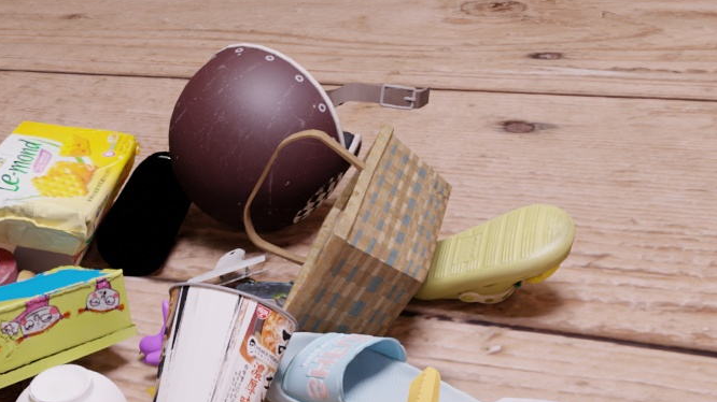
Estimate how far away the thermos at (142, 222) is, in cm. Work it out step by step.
Edge pixels: (169, 153), (104, 261)
Real span across the view ≈ 15.9 cm
Span in the image = √((169 − 104)² + (261 − 153)²) = 126 px
Focal length ≈ 990 px
Depth = focal length × real span ÷ span in the image = 990 × 15.9 ÷ 126 = 124.9 cm
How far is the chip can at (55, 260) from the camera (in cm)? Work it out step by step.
Edge pixels: (14, 253), (120, 191)
Real span across the view ≈ 15.5 cm
Span in the image = √((120 − 14)² + (253 − 191)²) = 123 px
Depth = focal length × real span ÷ span in the image = 990 × 15.5 ÷ 123 = 124.8 cm
